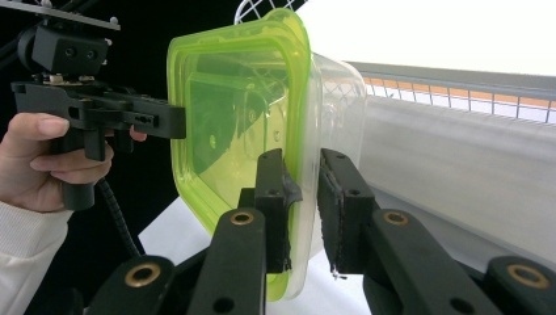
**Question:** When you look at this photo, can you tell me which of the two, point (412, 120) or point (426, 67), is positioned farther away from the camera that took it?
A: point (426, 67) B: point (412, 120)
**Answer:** B

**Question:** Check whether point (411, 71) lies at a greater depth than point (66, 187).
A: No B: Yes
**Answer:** A

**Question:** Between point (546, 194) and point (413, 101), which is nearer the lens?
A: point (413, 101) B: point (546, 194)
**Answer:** B

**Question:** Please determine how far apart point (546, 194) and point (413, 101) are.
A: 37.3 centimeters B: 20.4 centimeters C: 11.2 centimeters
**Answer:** B

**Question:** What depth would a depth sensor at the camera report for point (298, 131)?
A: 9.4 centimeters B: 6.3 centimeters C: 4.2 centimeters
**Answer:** A

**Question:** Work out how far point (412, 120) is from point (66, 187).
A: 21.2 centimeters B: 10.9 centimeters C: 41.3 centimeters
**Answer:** C

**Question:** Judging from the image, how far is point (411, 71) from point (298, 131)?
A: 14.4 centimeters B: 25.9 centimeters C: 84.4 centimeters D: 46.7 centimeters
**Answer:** A

